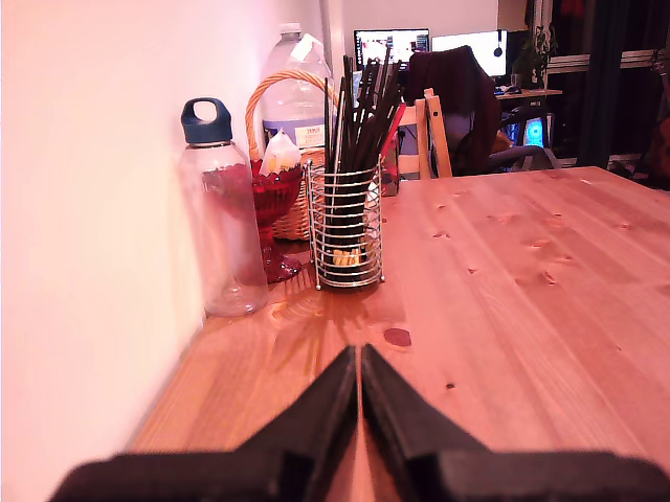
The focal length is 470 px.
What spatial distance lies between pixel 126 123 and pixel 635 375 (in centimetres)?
49.2

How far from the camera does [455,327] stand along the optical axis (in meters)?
0.500

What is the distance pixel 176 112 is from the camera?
52.9cm

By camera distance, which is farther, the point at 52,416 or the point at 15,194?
the point at 52,416

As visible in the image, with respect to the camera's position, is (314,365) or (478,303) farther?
(478,303)

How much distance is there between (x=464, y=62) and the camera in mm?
1778

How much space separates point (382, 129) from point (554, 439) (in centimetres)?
34.8

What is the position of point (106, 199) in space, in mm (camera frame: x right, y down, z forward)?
(-192, -46, 392)

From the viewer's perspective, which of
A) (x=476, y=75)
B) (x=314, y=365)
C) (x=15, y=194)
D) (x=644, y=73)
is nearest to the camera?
(x=15, y=194)

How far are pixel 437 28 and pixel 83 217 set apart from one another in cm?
328.2

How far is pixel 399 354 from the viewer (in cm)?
46.4

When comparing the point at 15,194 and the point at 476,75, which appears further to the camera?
the point at 476,75

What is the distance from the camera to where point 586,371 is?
410mm

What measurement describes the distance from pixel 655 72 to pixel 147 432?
2.828 meters

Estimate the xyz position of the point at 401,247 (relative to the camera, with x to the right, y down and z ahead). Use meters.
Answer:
(0.100, -0.012, 0.747)

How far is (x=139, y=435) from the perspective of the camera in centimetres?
39.5

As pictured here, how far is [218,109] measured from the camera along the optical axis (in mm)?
511

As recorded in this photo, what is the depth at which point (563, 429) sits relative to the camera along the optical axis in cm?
35.0

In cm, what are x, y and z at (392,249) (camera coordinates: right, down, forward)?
(8.5, -0.9, 74.1)

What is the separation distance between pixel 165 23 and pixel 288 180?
8.92 inches

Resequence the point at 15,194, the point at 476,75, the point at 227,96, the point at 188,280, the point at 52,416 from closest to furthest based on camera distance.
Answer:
the point at 15,194, the point at 52,416, the point at 188,280, the point at 227,96, the point at 476,75

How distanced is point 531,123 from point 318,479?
307.6 centimetres

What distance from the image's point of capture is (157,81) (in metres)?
0.489
